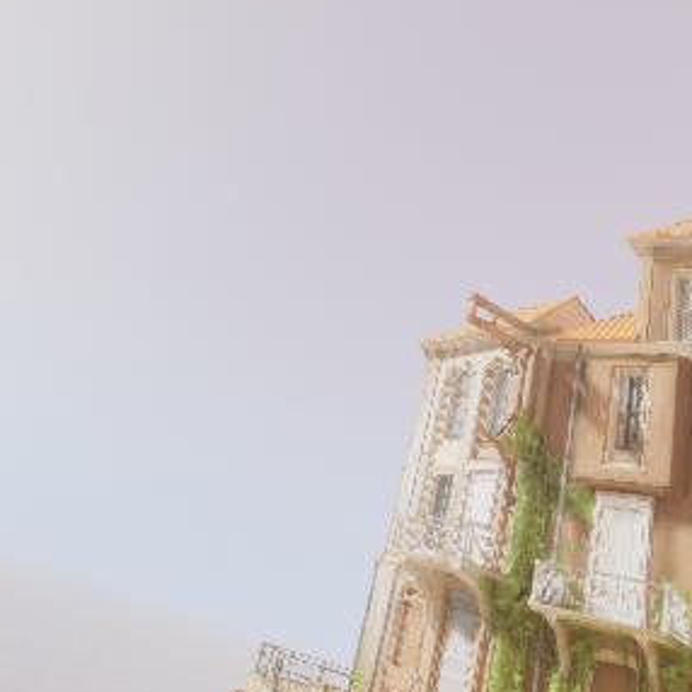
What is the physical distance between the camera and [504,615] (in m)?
24.4

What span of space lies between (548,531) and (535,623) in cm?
262

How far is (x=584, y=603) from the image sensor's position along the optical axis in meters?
23.8

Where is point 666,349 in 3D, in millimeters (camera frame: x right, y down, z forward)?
(10030, -166, 25025)

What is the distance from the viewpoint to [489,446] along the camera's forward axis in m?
28.2

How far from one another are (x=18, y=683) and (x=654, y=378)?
71558mm

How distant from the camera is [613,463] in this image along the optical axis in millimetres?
24553

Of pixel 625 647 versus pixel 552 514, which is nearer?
pixel 625 647

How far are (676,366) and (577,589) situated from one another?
716 cm

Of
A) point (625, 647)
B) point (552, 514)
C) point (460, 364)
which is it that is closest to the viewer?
point (625, 647)

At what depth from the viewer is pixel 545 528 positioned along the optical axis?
2529cm

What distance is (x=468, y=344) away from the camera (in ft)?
101

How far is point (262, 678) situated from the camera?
2723 centimetres

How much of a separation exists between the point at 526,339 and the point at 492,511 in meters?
5.77

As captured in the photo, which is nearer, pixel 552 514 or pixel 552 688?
pixel 552 688

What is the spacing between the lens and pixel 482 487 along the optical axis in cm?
2752

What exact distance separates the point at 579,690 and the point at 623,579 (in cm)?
309

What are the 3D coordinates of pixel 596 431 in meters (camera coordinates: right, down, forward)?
(7.69, 2.33, 25.03)

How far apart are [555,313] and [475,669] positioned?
11915 millimetres

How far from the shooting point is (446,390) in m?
31.1

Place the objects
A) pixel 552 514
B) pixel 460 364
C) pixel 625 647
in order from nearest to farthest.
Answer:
pixel 625 647
pixel 552 514
pixel 460 364

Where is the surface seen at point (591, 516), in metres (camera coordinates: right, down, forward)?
(7.28, 4.73, 24.66)
